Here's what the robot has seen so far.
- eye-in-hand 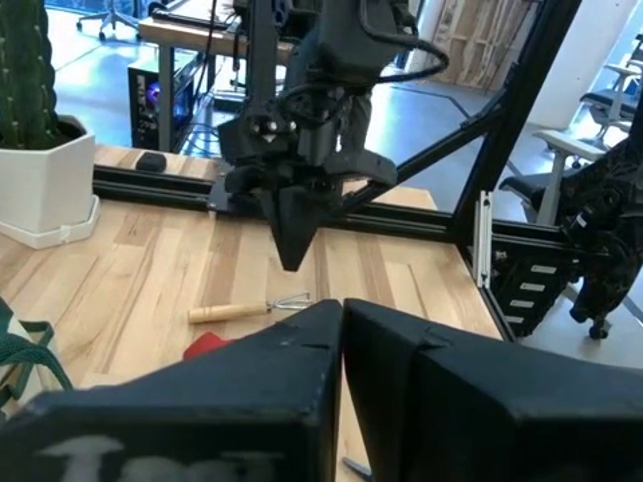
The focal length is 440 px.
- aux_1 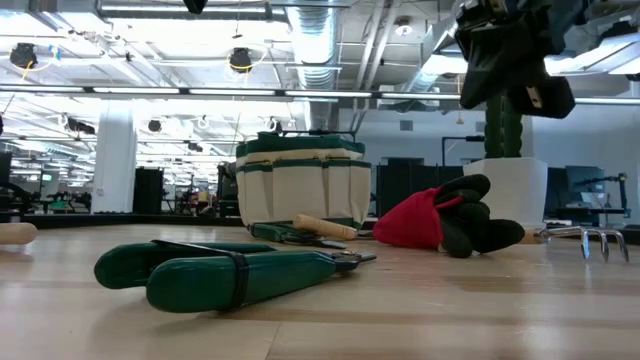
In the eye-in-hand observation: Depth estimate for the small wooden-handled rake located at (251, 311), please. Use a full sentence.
Measured from the camera, the small wooden-handled rake located at (251, 311) is 522 mm away.
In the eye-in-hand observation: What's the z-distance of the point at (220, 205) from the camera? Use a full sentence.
Relative to the camera, the point at (220, 205) sits at a depth of 683 mm.
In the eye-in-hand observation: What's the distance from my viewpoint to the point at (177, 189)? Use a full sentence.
The point at (177, 189) is at a depth of 716 mm.
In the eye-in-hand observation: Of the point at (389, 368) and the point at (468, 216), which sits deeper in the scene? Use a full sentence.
Of the point at (389, 368) and the point at (468, 216), the one farther from the camera is the point at (468, 216).
